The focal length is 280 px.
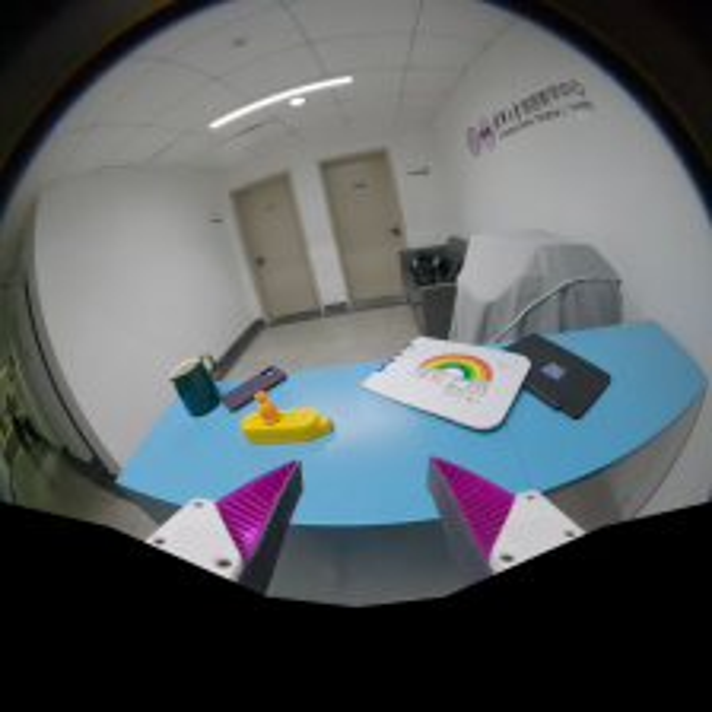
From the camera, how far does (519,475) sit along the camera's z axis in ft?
0.980

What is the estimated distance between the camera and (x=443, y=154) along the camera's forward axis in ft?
8.305

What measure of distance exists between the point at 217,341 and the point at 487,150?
10.917 feet

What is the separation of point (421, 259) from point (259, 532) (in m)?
2.905

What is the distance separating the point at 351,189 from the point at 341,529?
3686 millimetres

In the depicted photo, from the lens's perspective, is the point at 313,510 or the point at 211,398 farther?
the point at 211,398

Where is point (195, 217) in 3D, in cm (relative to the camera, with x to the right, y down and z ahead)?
(-190.3, -162.5, 257.4)

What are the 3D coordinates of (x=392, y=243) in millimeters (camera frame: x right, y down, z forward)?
(473, -1476, 3441)

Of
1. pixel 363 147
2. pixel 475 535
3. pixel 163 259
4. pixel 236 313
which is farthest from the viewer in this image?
pixel 236 313

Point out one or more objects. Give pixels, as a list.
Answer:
- ceiling strip light [281,96]

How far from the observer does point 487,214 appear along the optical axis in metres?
2.004

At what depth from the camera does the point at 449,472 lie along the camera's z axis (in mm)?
128

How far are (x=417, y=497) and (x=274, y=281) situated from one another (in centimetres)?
387.5

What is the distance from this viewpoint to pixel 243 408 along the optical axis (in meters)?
0.573

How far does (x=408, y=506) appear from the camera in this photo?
0.307m

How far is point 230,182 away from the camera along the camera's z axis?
9.899 ft

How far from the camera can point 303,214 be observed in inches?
127.74

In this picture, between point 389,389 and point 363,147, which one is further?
point 363,147
